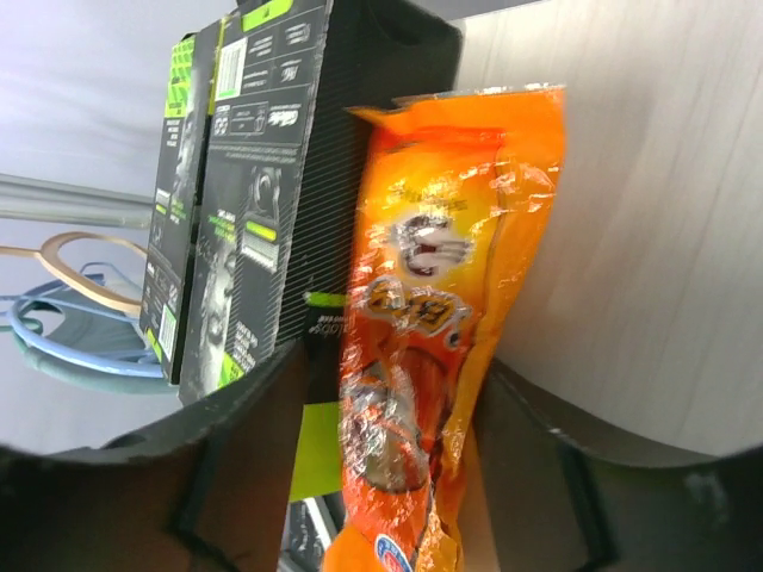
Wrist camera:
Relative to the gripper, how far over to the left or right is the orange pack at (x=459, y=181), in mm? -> Right by 20 millimetres.
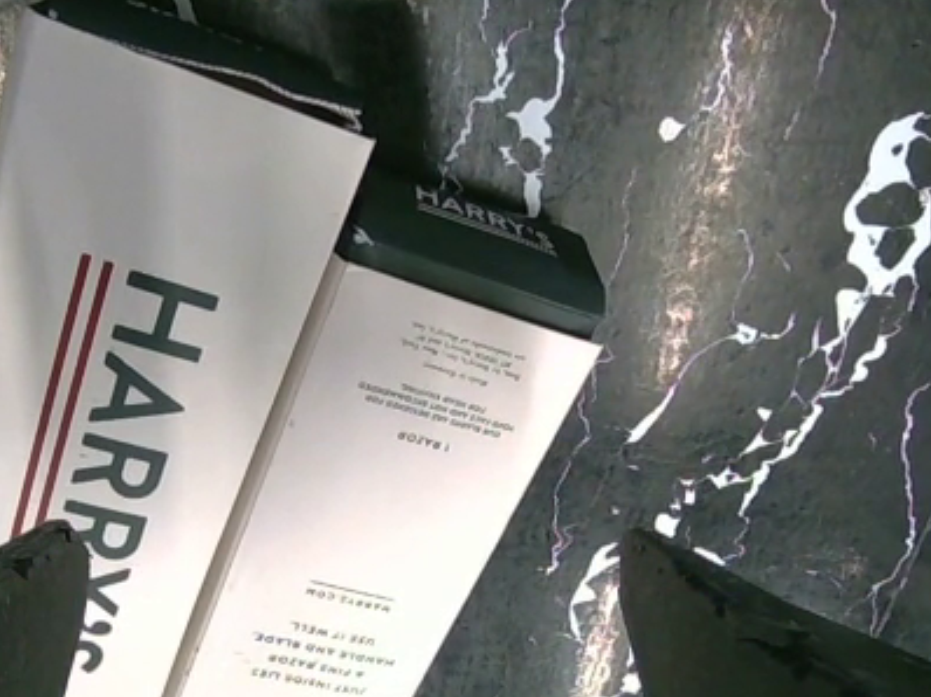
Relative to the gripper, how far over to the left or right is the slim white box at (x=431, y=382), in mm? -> Right by 13 millimetres.
